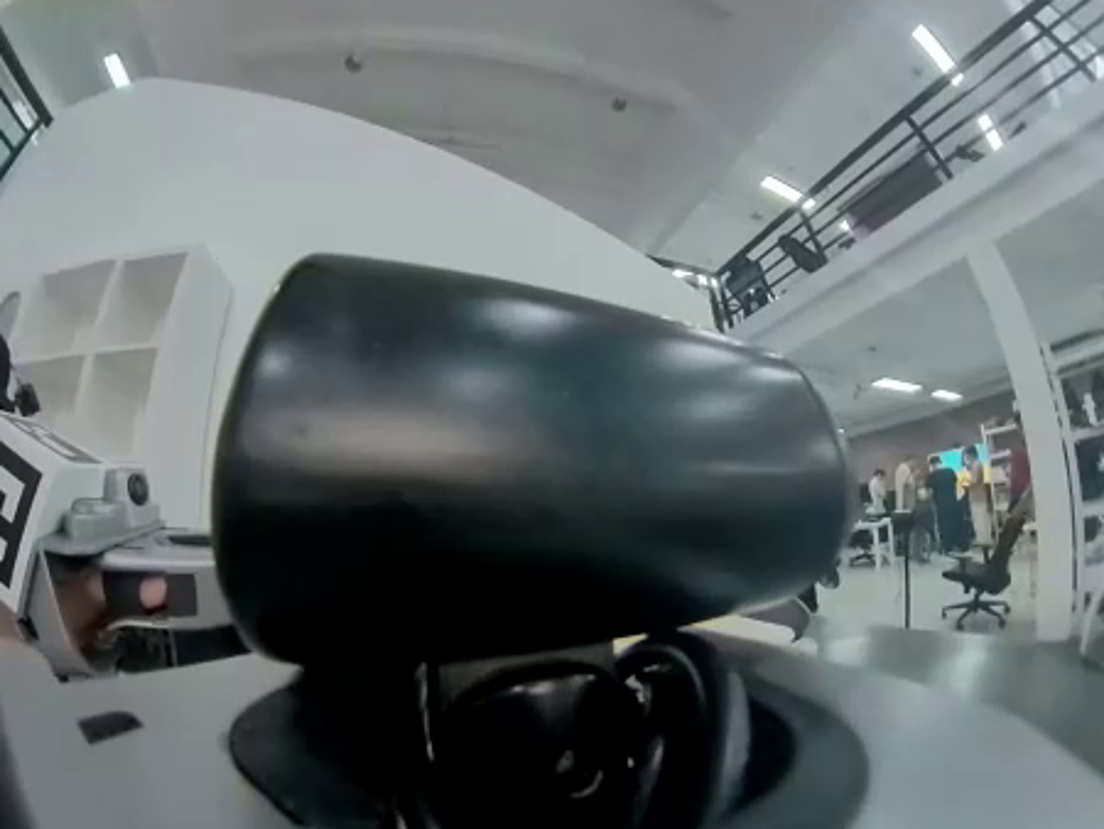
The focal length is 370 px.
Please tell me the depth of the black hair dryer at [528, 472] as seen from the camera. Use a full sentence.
The distance from the camera to the black hair dryer at [528, 472] comes out to 0.061 meters.
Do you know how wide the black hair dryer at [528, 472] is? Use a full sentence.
In reality, the black hair dryer at [528, 472] is 0.074 meters wide.
